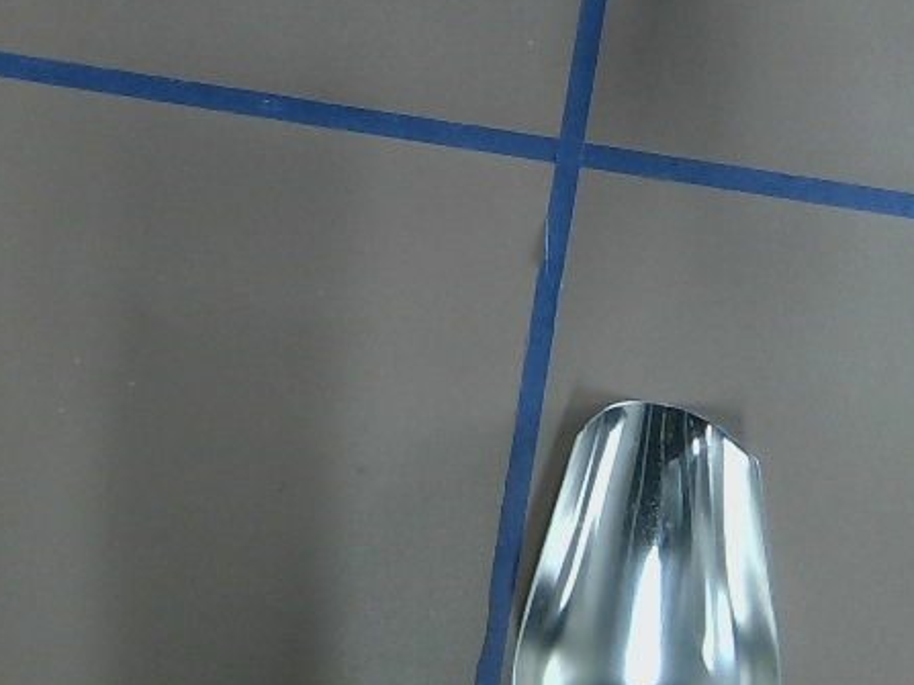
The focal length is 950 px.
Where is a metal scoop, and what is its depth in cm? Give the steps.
Position in the image: (647, 638)
Edges: (536, 571), (767, 571)
Span in pixels = 767 - 536 = 231 px
Actual span ~ 9.1 cm
Distance from the camera = focal length * actual span / span in pixels = 950 * 9.1 / 231 = 37.4 cm
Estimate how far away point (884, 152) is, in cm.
38.6
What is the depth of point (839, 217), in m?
0.385
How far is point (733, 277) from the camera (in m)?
0.384
